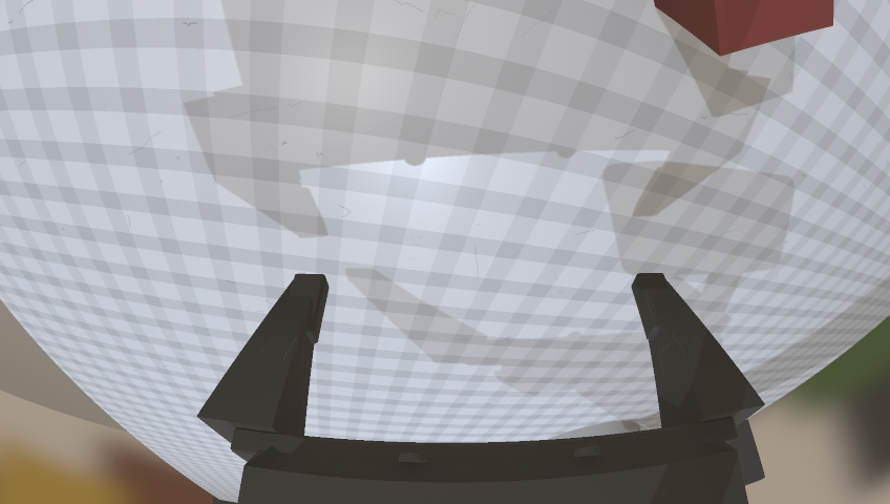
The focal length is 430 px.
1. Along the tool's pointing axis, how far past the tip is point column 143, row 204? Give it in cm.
1.0 cm
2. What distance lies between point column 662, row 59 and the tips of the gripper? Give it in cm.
7.7 cm
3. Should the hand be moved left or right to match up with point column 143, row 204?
Left
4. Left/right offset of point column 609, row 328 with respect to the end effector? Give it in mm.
Right by 62 mm
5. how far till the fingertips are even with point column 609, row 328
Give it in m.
0.021 m
